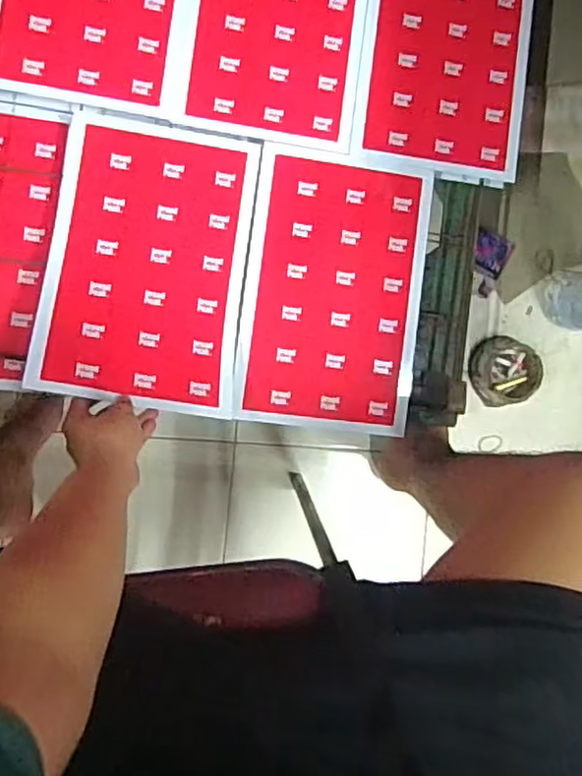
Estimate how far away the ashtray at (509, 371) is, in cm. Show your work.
Edge pixels: (466, 371), (544, 371)
Physical size ≈ 11.6 cm
Apparent size = 544 − 466 = 78 px
Focal length ≈ 660 px
Depth = focal length × physical size ÷ apparent size = 660 × 11.6 ÷ 78 = 98.2 cm
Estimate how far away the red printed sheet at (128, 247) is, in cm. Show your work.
Edge pixels: (184, 131), (138, 406)
Physical size ≈ 30.7 cm
Apparent size = √((184 − 138)² + (406 − 131)²) = 279 px
Depth = focal length × physical size ÷ apparent size = 660 × 30.7 ÷ 279 = 72.6 cm
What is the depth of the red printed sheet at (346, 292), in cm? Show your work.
Edge pixels: (346, 162), (318, 430)
Physical size ≈ 31.7 cm
Apparent size = √((346 − 318)² + (430 − 162)²) = 269 px
Depth = focal length × physical size ÷ apparent size = 660 × 31.7 ÷ 269 = 77.8 cm
